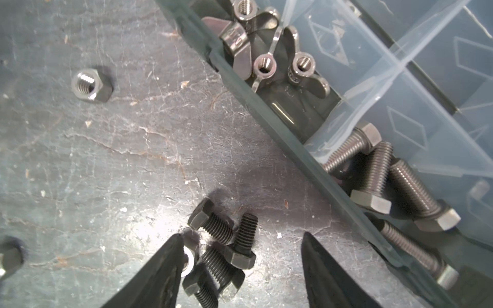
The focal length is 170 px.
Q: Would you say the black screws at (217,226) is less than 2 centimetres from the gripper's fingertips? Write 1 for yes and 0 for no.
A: 0
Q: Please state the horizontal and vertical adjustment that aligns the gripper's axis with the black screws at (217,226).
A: left: 1.7 centimetres and down: 2.2 centimetres
